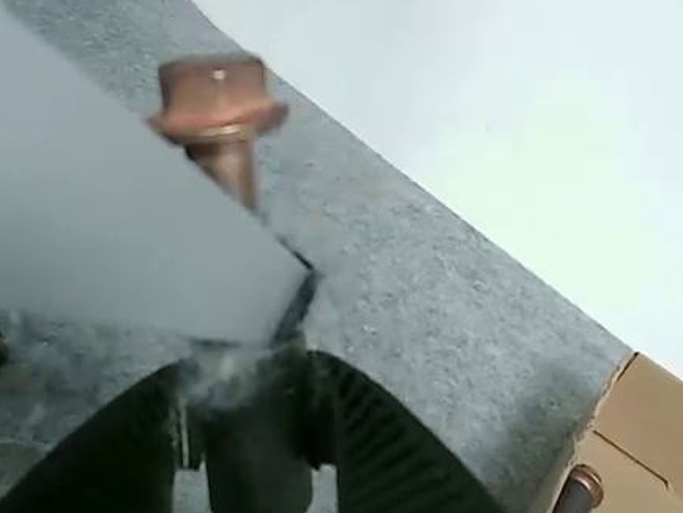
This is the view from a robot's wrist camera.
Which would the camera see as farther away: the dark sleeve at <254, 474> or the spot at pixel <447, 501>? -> The dark sleeve at <254, 474> is further.
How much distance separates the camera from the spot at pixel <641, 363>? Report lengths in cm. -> 36 cm.
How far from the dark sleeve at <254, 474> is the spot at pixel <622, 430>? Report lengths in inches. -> approx 12 in
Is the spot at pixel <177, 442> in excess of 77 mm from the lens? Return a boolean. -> true
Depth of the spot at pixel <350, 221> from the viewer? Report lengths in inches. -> Roughly 19 in from the viewpoint.
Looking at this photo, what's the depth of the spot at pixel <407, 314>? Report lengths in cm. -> About 41 cm from the camera.
